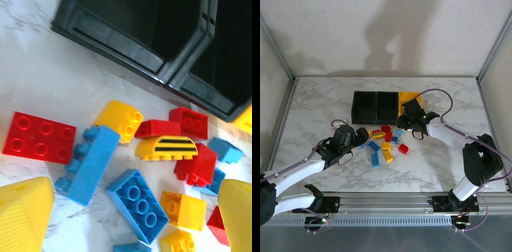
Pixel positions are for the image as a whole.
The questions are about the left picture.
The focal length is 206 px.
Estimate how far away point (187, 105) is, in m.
0.277
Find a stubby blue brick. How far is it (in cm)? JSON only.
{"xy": [137, 204], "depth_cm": 18.8}
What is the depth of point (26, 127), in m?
0.148
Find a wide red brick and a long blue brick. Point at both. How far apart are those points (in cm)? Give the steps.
Wide red brick: pixel (40, 142), depth ≈ 15.3 cm
Long blue brick: pixel (88, 163), depth ≈ 16.0 cm
Gap in the image plane ≈ 3.9 cm
Depth gap = 16.0 − 15.3 = 0.7 cm
Total distance = √(gap in the image plane² + depth gap²) = √(3.9² + 0.7²) = 4.0 cm
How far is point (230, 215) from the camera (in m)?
0.083
